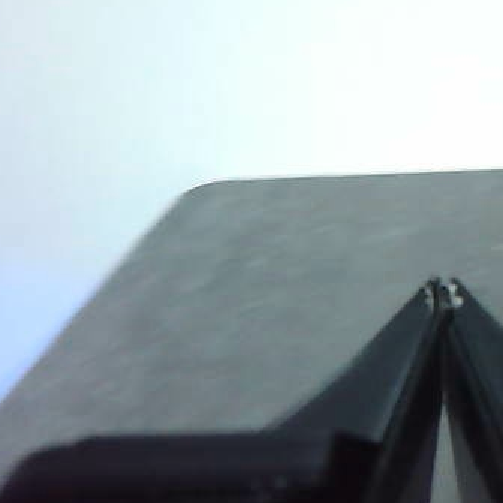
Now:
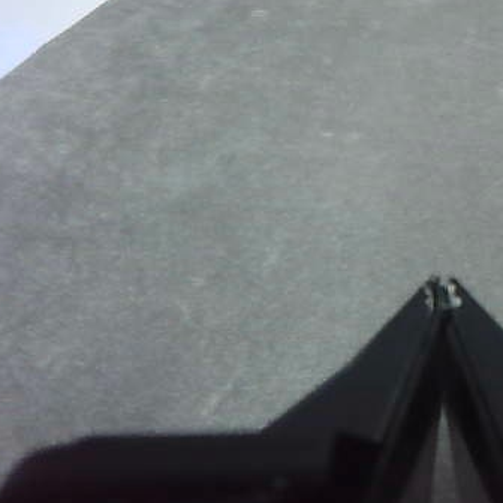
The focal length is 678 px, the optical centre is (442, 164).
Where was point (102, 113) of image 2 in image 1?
[120, 394]
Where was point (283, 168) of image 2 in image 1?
hidden
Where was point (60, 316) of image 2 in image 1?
out of view
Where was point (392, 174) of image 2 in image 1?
hidden
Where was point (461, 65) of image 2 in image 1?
hidden
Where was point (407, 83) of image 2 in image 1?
hidden
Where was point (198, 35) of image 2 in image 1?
[200, 294]
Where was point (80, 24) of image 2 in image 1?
[95, 293]
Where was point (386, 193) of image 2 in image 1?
hidden
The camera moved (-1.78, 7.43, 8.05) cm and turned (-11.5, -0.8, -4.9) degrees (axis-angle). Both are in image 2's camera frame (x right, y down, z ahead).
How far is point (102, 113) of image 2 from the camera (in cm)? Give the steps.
Match in image 1: (120, 394)
Lens distortion: small
With the camera's turn undone = (120, 394) rotated by (11.5, 0.8, 4.9) degrees = (133, 223)
Shift in y = 223 - 113 = 110 px
Pixels from centre = 223 - 164 = 59 px
Depth = (focal length · move down - pixels from centre · move ahead) / shift = (678 · 7.43 - 59 · 8.05) / 110 = (5037.54 - 474.95) / 110 = 4562.59 / 110 = 41.5 cm
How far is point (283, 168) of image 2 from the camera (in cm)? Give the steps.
Match in image 1: hidden, so can't triangulate
Depth ≈ 37.4 cm
